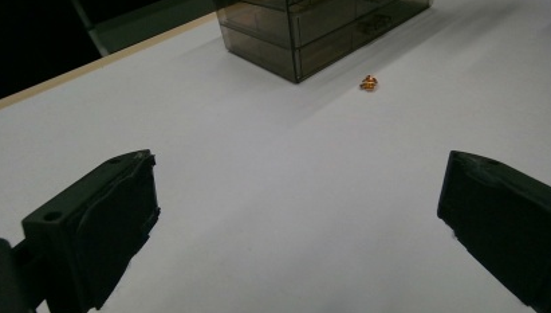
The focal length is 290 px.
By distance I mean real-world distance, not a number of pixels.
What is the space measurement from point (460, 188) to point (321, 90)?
0.204 m

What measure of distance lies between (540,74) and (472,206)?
25.2cm

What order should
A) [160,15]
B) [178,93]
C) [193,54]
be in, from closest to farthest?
[178,93] < [193,54] < [160,15]

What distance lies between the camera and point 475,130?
209 millimetres

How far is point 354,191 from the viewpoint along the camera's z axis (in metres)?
0.186

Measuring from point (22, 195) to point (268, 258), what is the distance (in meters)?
0.211

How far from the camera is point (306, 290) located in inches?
5.79

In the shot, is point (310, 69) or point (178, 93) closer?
point (310, 69)

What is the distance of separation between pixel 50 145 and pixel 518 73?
43.0cm

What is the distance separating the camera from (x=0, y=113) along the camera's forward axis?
1.107 feet

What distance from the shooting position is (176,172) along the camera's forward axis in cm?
22.3

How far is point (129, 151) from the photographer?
25.1cm

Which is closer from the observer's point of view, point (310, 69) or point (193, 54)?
point (310, 69)

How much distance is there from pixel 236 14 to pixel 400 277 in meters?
0.283

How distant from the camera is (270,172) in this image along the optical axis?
0.686ft

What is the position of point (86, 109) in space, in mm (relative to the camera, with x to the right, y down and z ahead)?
(-205, -51, 315)

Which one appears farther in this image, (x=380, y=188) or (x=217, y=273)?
(x=380, y=188)

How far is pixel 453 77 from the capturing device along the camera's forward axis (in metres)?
0.261

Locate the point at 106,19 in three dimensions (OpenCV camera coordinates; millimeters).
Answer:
(-762, -617, 1307)

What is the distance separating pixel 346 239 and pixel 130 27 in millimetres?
1554

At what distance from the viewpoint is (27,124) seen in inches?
12.20

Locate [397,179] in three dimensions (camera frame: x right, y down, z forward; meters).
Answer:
(0.079, 0.015, 0.188)

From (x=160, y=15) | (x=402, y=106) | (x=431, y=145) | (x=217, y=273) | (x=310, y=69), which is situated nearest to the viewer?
(x=217, y=273)
